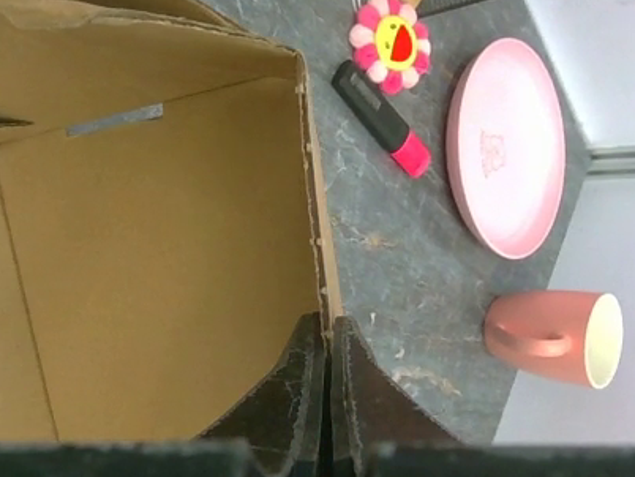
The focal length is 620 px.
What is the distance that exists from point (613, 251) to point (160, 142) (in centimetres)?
63.2

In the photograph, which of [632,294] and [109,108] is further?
[632,294]

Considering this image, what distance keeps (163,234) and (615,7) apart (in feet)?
1.929

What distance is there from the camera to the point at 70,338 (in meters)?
0.242

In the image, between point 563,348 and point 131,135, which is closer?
point 131,135

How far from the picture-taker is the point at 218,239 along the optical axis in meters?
0.194

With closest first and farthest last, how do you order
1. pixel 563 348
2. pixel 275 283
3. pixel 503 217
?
pixel 275 283, pixel 563 348, pixel 503 217

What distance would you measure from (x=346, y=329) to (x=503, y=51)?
1.569 ft

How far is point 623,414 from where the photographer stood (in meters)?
0.576

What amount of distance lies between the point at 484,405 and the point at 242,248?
1.500ft

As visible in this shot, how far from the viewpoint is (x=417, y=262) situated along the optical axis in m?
0.500

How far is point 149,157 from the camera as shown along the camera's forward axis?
0.664 ft

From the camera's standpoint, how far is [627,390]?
588 millimetres

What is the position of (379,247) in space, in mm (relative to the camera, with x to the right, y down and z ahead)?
(47, 7, 465)

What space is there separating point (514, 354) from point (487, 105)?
225 mm

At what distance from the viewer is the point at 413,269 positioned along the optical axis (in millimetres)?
495

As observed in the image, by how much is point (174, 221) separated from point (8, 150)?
8.8 centimetres

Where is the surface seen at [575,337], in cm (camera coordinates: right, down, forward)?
(21.0, 8.0, 49.5)

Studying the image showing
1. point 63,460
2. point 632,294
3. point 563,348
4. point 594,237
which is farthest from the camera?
point 594,237

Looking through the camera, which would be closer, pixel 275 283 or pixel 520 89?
pixel 275 283

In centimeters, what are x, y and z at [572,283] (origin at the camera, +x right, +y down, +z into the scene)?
(29.2, 5.2, 69.7)

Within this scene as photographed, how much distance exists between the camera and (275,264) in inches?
7.23

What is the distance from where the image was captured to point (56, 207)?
9.19 inches
